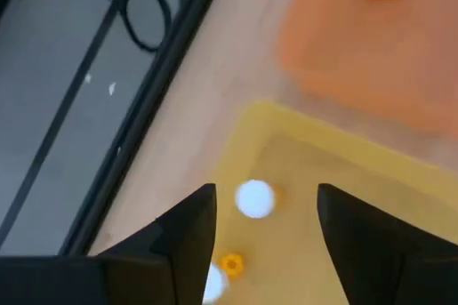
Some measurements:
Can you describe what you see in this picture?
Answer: Black gripper fingers reach over a yellow tray holding small white round objects and a small orange piece, with a blurry orange container at the upper right and a grey area beyond a black edge at the left.
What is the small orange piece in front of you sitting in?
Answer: The yellow tray
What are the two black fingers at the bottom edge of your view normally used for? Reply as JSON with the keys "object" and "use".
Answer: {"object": "black gripper fingers", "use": "grasping and holding objects"}
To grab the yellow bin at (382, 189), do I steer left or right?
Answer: right
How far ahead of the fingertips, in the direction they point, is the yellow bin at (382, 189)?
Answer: ~11 centimetres
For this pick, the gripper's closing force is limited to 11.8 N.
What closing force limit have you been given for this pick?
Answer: 11.8 N
